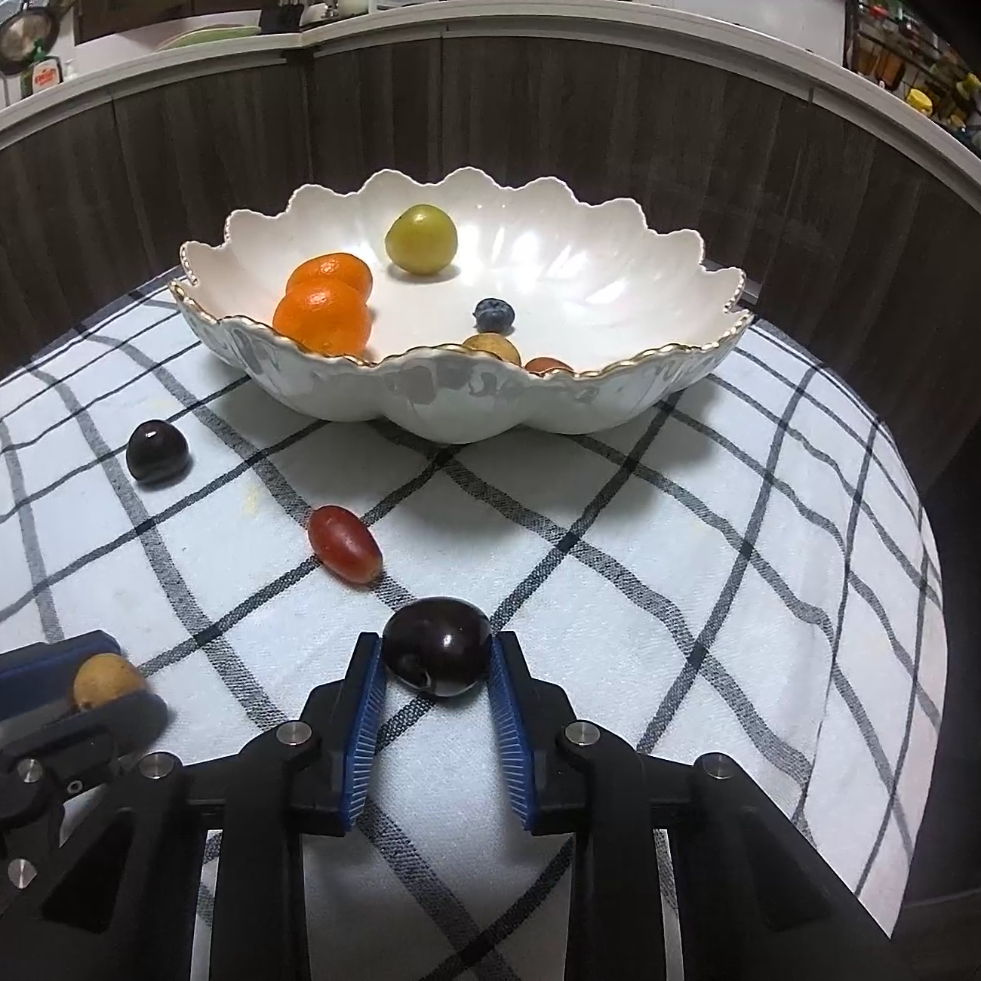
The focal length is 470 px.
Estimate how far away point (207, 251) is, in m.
0.193
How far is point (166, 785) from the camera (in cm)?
6.0
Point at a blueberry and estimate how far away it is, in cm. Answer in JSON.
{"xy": [494, 314], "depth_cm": 22.0}
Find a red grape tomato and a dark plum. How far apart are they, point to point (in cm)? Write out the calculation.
Red grape tomato: pixel (347, 545), depth ~ 14.0 cm
Dark plum: pixel (438, 646), depth ~ 10.8 cm
Offset across the image ~ 3.5 cm
Depth offset = 14.0 - 10.8 = 3.2 cm
Distance = sqrt(offset across the image**2 + depth offset**2) = sqrt(3.5**2 + 3.2**2) = 4.7 cm
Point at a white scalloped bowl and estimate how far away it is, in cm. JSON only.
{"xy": [468, 401], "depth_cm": 12.4}
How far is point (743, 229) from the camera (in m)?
0.446
